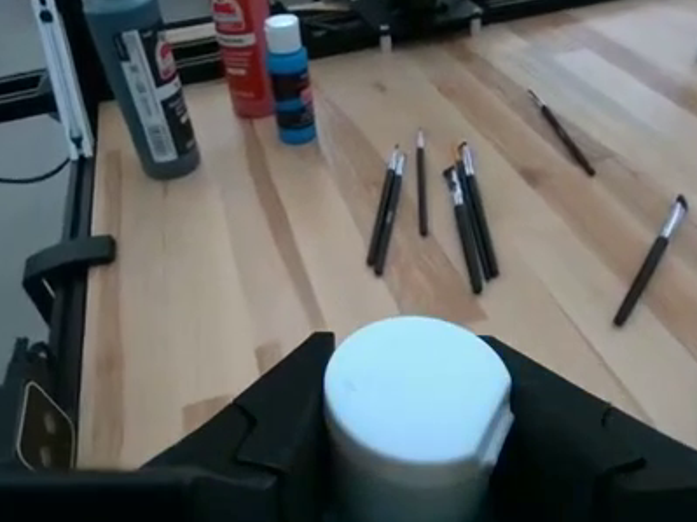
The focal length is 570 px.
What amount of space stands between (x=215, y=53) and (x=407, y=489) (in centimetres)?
63.3

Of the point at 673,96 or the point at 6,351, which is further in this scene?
the point at 6,351

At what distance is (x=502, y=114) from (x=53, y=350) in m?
0.395

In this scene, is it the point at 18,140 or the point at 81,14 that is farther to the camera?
the point at 18,140

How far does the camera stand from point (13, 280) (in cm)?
165.5

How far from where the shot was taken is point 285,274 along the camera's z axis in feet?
1.215

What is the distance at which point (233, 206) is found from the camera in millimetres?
429

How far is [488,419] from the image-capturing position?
76 millimetres

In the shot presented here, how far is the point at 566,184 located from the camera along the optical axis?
418mm

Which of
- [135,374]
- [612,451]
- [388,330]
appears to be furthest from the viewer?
[135,374]

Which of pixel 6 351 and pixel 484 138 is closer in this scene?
pixel 484 138

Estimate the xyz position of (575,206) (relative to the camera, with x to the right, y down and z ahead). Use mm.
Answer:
(160, -38, 398)

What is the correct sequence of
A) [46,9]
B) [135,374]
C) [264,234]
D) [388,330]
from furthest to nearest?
1. [46,9]
2. [264,234]
3. [135,374]
4. [388,330]

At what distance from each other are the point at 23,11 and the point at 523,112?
12.566 feet

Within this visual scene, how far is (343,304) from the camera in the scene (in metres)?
0.346

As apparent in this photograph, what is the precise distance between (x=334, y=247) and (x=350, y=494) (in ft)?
1.016

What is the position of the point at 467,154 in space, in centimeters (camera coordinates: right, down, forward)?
(9.3, -8.3, 44.4)

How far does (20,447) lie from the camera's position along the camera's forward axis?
232mm

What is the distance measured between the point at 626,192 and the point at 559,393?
1.230ft

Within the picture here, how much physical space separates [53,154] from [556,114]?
2151 mm

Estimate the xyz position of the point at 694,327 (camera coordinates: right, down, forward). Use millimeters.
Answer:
(192, 37, 312)

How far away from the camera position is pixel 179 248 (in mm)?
399

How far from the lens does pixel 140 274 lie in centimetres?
38.2
